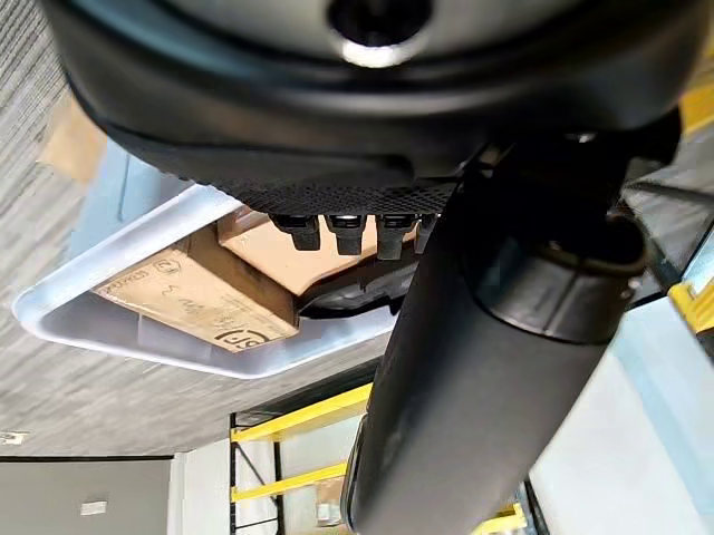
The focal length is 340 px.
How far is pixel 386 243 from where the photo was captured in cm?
13.7

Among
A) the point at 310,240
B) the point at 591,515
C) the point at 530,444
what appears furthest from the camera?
the point at 591,515

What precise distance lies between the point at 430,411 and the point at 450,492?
0.025 m

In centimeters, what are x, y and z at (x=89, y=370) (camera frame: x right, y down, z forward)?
(-122.9, 38.7, 146.2)

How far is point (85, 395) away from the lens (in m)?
1.638

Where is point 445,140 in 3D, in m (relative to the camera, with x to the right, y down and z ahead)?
(0.011, -0.021, 0.051)

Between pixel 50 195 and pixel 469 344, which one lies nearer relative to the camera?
pixel 469 344

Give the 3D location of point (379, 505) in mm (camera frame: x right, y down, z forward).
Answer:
(1, 54, 82)

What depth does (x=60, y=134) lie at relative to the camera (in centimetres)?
55.0

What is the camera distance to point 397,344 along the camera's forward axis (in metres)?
0.066

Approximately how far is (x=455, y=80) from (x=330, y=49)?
16 millimetres

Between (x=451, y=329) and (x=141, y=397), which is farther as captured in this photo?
(x=141, y=397)

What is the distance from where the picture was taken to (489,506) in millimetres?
74

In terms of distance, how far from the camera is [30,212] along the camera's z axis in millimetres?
806

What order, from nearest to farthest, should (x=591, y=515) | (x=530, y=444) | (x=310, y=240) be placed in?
(x=530, y=444) → (x=310, y=240) → (x=591, y=515)

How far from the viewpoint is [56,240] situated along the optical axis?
0.896 metres

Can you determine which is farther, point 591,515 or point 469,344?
point 591,515

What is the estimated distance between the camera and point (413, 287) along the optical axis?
0.203 feet

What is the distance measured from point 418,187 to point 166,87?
4.2cm

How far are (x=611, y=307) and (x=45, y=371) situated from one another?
6.520ft

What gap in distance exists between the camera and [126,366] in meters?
1.487

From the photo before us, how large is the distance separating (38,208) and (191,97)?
1.096m

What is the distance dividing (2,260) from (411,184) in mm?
1331
